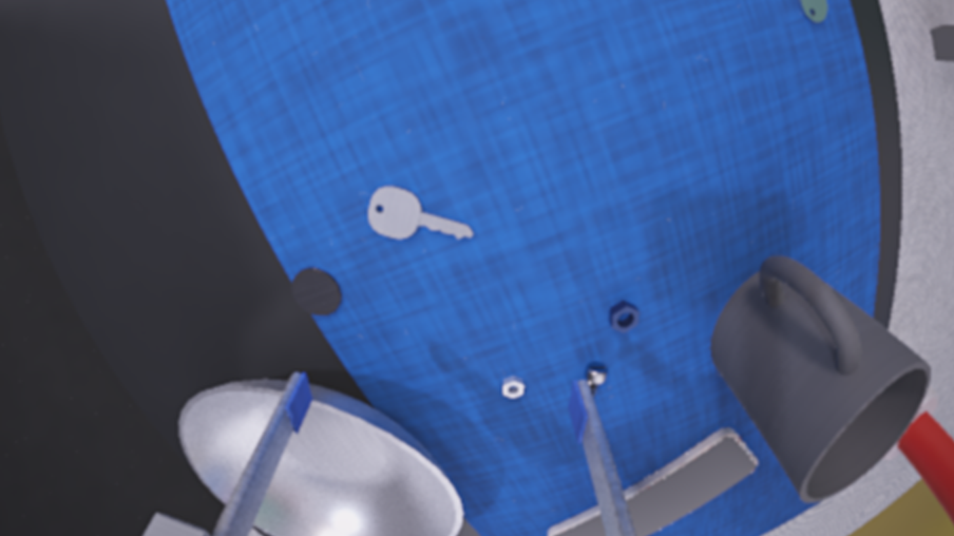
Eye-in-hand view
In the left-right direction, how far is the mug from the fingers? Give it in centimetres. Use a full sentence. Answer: The side-to-side move that centers the gripper on the mug is 14.2cm to the right.
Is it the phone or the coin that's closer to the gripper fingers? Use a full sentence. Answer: In the comparison of the phone and the coin, the gripper's nearest is the coin.
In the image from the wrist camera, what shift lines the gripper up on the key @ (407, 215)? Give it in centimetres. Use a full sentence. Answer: The gripper is lined up with the key @ (407, 215) once it moves 1.6cm to the left and 3.5cm up.
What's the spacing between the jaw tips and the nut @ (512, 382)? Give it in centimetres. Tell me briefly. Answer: The distance separating the nut @ (512, 382) from the fingertips is 8.6cm.
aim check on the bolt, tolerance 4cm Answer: no
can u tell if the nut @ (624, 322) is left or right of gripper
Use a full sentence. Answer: The side of the gripper that the nut @ (624, 322) is on is the right.
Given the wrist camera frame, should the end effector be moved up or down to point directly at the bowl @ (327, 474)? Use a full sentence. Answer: To face the bowl head-on, the arm should shift in its camera frame down.
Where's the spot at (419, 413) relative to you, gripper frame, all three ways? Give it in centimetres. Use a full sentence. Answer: To touch the spot at (419, 413), the robot must shift its gripper 1.7cm to the left, 8.0cm down and 6.8cm forward.
